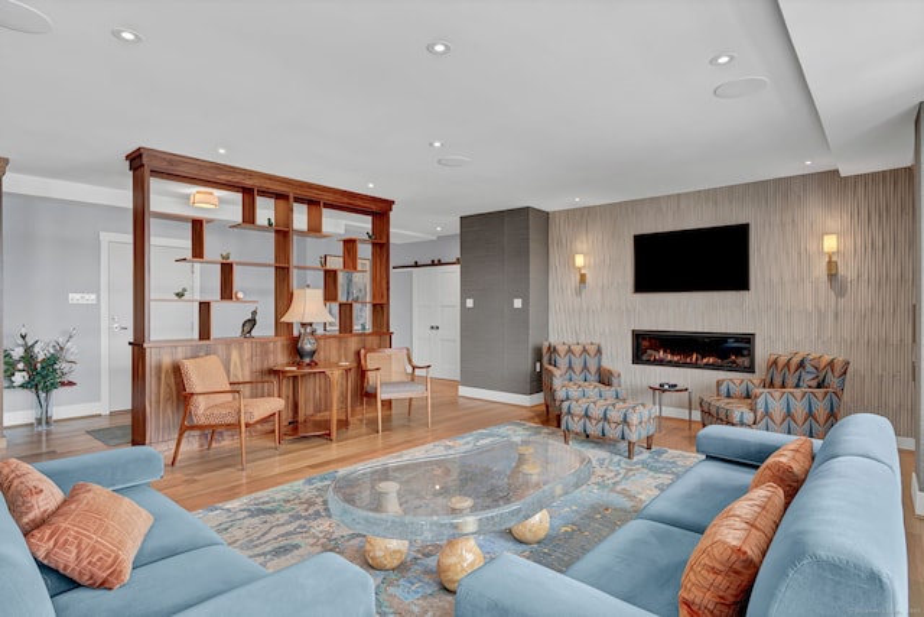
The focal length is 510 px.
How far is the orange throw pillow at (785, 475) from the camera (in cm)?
175.3
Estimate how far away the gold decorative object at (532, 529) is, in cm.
260.0
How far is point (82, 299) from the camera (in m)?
5.715
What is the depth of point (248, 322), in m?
5.051
